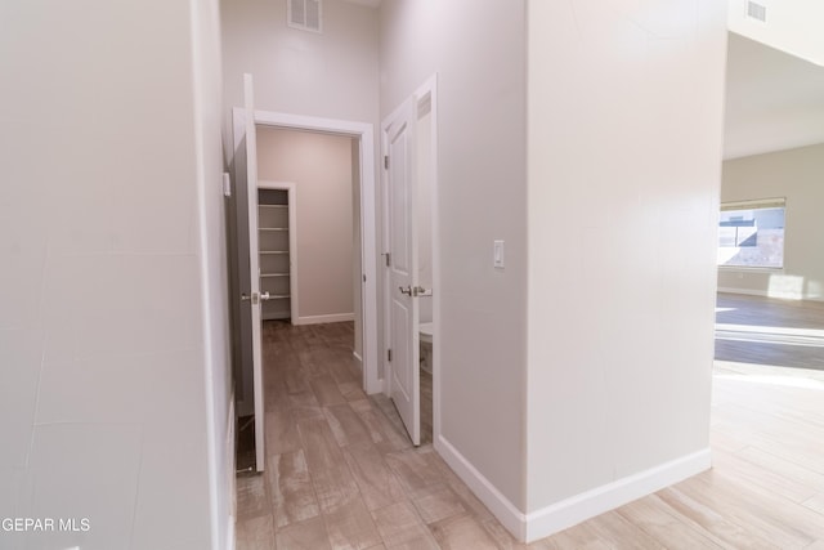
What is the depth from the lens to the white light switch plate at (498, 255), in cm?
167.6
